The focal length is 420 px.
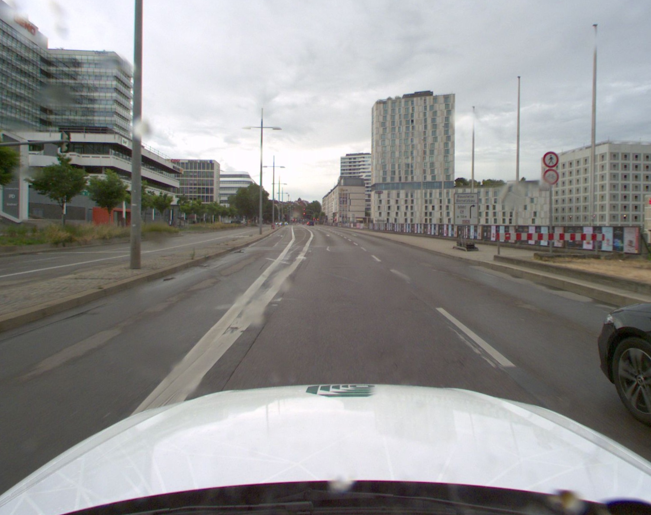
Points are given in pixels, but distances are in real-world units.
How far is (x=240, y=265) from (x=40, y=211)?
59818 mm

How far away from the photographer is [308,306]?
7704mm

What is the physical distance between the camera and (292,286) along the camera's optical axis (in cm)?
1016

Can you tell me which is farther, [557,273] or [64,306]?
[557,273]

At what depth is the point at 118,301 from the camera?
8.18 metres

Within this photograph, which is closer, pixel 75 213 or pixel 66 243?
pixel 66 243

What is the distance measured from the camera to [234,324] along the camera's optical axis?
21.1 ft

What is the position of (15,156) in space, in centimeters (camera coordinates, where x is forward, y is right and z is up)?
(2336, -1707, 557)

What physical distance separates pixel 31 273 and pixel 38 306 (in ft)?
25.2

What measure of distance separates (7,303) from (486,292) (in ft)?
29.2

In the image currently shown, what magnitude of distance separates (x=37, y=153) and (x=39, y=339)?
3169 inches

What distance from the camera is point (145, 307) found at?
25.6 feet

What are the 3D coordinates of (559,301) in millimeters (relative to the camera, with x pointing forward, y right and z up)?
(7808, 4397, -789)

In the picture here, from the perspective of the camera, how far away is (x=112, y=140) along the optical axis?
77615mm

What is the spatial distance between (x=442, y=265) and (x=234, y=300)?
26.9ft

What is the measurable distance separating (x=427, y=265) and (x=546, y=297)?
242 inches

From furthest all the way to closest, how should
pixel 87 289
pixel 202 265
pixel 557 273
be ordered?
pixel 202 265
pixel 557 273
pixel 87 289

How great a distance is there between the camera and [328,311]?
7.18 m

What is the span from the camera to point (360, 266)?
1413cm

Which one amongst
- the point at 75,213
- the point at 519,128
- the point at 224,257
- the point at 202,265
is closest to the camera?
the point at 202,265

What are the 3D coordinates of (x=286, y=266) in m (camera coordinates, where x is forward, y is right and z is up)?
(14.42, -1.26, -0.27)

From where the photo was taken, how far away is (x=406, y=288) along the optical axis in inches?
375

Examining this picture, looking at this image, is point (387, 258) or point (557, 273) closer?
point (557, 273)
